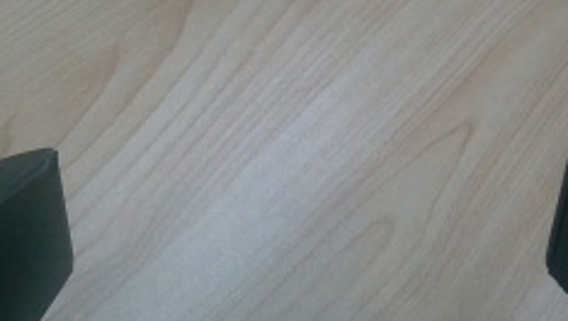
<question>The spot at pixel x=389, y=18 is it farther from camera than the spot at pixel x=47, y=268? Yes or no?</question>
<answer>yes</answer>
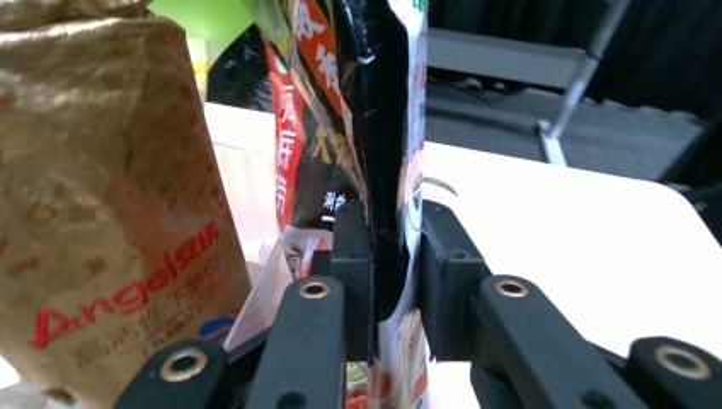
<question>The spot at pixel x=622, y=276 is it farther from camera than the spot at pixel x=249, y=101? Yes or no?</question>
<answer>no</answer>
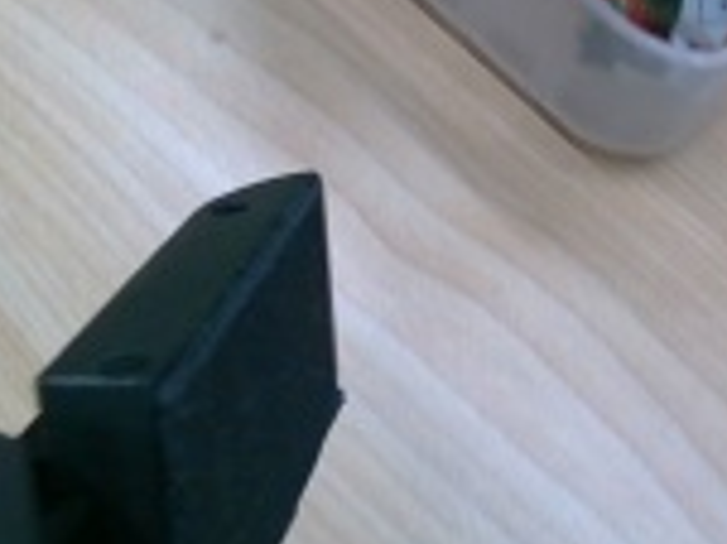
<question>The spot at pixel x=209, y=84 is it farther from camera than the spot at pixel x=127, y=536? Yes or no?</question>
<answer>yes</answer>
